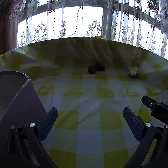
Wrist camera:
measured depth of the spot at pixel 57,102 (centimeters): 23.3
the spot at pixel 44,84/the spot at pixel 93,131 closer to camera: spot at pixel 93,131
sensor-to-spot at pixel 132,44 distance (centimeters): 43.5
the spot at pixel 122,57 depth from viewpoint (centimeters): 39.9
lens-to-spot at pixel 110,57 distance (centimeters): 41.9
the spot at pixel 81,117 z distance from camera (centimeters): 19.4
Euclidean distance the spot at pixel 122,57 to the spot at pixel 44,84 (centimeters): 42.3
